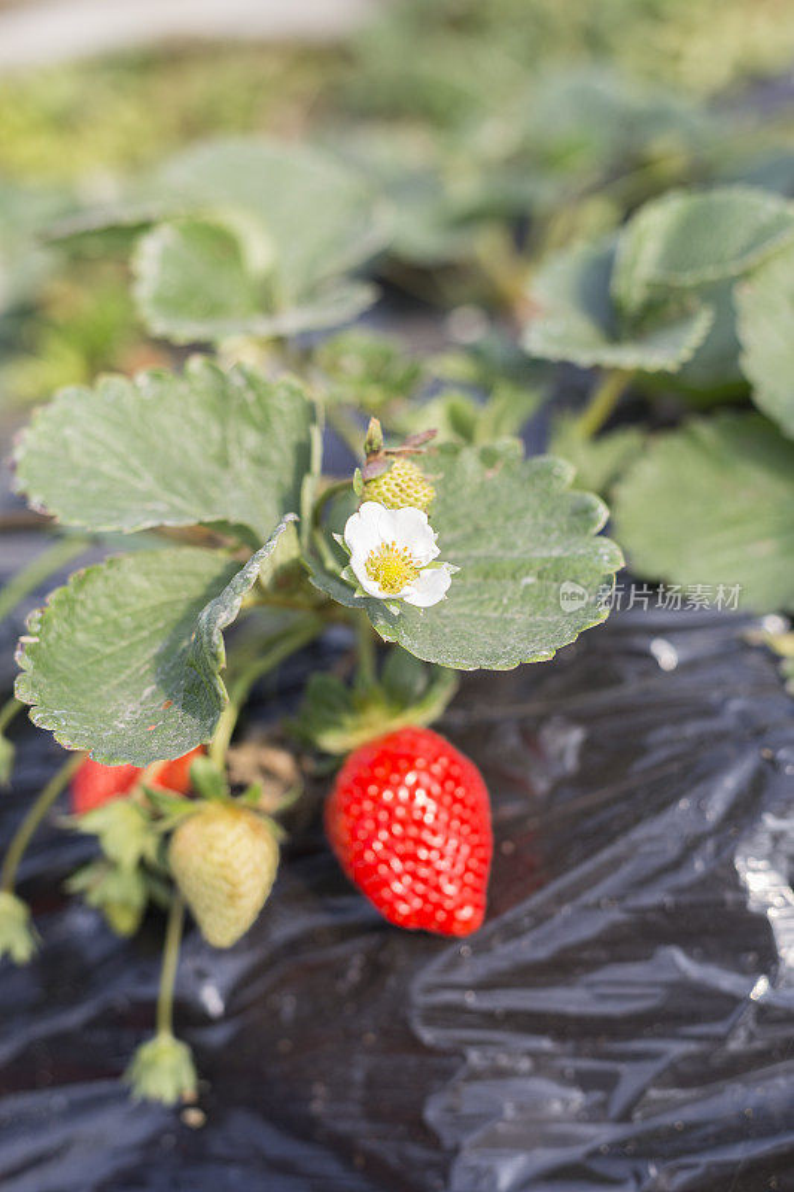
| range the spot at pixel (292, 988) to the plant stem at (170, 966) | 0.028 m |
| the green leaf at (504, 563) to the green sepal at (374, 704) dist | 0.054 m |
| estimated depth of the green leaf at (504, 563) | 0.306 m |
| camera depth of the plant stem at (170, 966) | 0.346 m |
